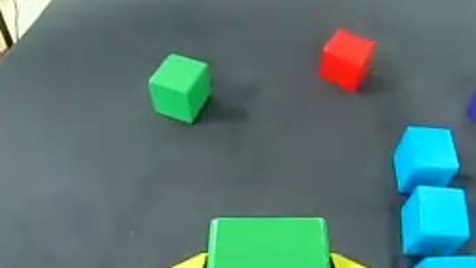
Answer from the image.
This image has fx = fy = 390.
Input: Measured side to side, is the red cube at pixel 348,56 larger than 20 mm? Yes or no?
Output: Yes
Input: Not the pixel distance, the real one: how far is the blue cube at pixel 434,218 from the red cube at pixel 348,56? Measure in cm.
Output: It's about 13.1 cm.
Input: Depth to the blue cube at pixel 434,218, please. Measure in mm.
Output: That's 192 mm.
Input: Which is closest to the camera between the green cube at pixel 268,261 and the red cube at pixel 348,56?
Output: The nearer one is the green cube.
